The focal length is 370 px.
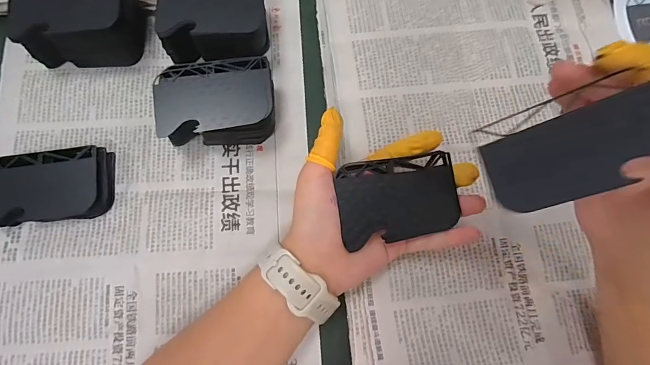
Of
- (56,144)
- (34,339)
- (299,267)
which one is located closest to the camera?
(299,267)

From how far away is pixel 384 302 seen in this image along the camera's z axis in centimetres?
29.2

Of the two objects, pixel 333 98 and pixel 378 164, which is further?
pixel 333 98

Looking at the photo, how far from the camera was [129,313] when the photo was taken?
0.279 m

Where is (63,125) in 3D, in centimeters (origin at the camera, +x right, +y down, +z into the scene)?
(-22.5, -4.9, 30.1)

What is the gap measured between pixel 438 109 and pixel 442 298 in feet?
0.519

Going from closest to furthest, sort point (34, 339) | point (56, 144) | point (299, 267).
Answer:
point (299, 267) < point (34, 339) < point (56, 144)

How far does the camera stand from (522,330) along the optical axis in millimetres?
295

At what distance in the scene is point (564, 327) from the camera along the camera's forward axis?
297 mm

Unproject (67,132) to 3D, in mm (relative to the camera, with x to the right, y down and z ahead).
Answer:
(-221, -43, 301)

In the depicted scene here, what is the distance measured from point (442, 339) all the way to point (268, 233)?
0.155 metres

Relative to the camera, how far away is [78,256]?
281mm

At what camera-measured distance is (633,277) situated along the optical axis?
23.0cm

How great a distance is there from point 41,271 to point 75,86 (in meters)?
0.157

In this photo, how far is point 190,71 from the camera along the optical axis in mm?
275

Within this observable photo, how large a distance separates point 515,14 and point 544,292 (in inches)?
9.85

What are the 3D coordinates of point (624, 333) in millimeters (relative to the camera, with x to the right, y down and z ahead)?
(190, 95, 249)

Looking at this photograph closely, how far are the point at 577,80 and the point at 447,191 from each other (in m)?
0.104

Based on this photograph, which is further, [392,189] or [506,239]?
[506,239]

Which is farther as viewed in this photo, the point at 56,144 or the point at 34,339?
the point at 56,144

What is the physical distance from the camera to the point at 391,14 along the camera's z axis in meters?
0.343

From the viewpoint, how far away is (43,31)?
262mm

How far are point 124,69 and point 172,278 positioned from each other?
18.9 centimetres
